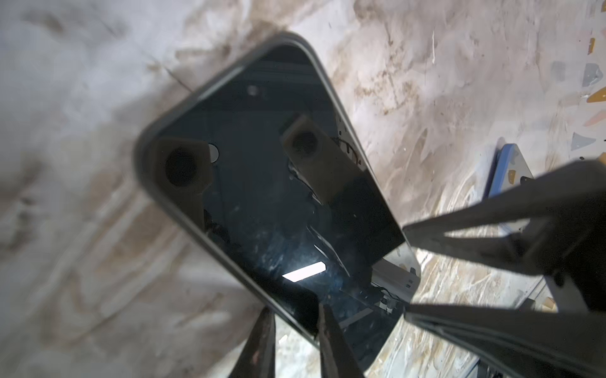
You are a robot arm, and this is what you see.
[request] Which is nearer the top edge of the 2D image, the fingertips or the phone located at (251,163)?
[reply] The phone located at (251,163)
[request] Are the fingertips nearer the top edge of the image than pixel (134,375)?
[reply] Yes
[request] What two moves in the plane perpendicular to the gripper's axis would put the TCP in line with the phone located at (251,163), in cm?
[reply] Left: 1.6 cm and up: 6.4 cm
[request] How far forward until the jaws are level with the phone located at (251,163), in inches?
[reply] 0.5 in
